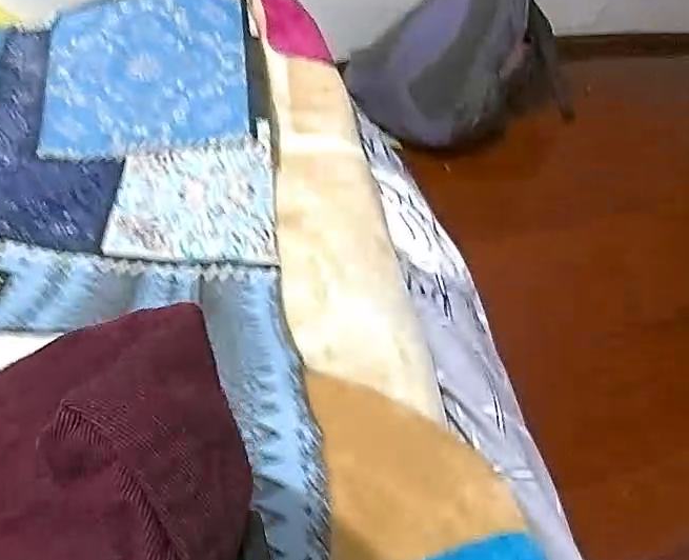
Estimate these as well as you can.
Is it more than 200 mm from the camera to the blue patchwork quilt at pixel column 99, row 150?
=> yes
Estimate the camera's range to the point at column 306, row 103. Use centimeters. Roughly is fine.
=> 61
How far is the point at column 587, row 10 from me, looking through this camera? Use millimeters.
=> 1600
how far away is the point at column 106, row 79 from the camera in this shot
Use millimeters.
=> 570
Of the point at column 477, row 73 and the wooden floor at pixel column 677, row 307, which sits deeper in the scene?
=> point at column 477, row 73
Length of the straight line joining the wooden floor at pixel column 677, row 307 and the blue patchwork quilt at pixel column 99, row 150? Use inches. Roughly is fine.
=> 38
